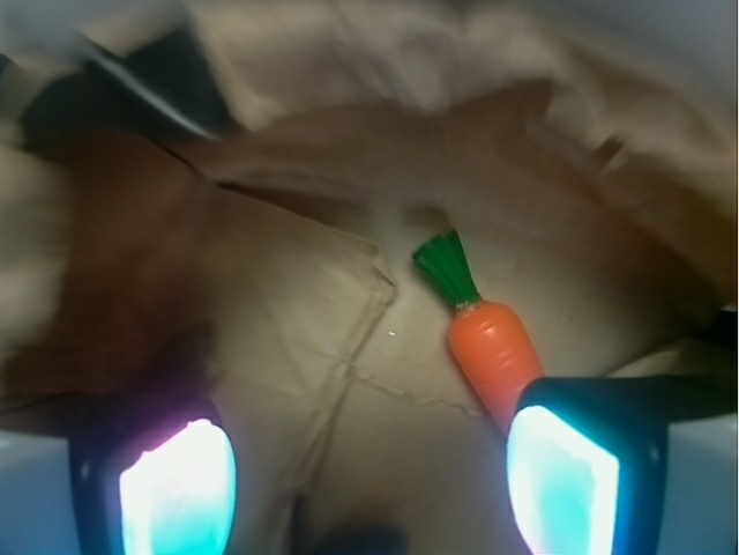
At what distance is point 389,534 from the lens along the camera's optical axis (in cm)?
16.9

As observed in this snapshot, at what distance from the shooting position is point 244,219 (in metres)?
0.18

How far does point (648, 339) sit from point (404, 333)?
114mm

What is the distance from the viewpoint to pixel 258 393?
174 millimetres

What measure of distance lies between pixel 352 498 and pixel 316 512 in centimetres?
1.7

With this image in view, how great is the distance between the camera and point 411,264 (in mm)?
181

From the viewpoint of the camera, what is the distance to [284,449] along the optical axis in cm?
17.2

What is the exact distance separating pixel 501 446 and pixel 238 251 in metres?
0.15

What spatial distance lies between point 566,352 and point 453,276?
64 millimetres

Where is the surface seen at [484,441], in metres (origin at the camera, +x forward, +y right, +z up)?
(0.172, 0.061, -0.073)

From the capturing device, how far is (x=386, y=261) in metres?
0.18

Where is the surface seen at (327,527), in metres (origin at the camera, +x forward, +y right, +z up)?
(0.169, -0.011, -0.112)

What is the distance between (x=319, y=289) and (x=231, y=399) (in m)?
0.06

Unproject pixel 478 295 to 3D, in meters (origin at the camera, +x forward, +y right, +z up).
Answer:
(0.172, 0.058, -0.006)

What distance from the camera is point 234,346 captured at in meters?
0.18

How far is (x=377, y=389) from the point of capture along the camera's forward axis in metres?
0.17

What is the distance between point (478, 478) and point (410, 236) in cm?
11.6

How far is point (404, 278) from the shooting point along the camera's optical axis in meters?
0.18
